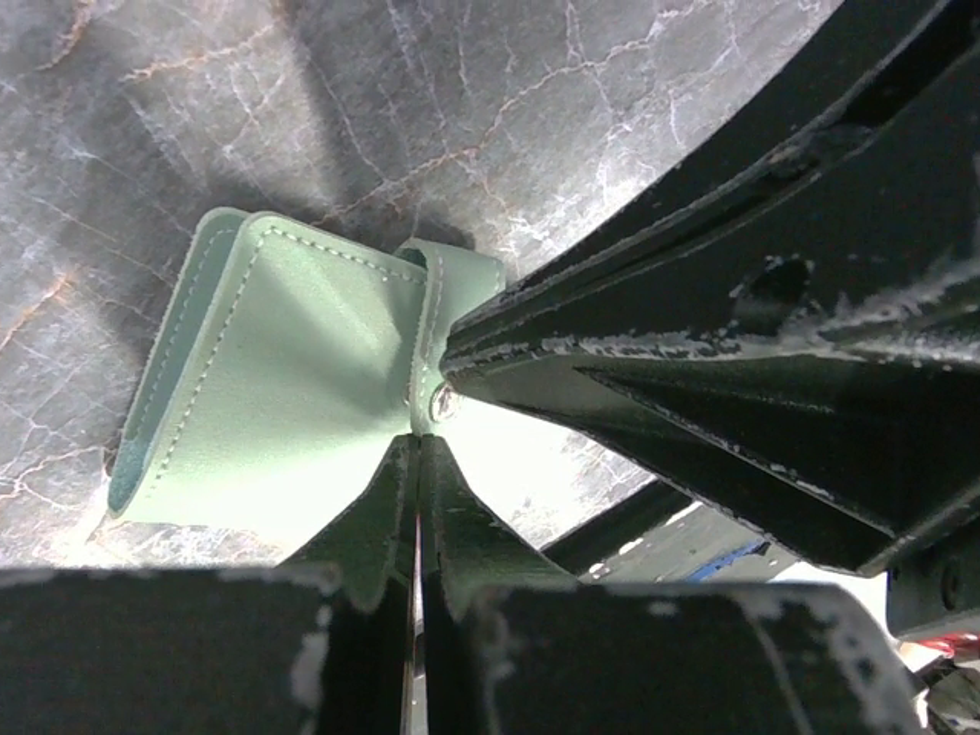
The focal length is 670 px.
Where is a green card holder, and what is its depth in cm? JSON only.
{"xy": [294, 371], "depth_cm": 13.7}
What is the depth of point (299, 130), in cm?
12.4
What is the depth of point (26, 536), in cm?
15.3
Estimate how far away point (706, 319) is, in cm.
7.3
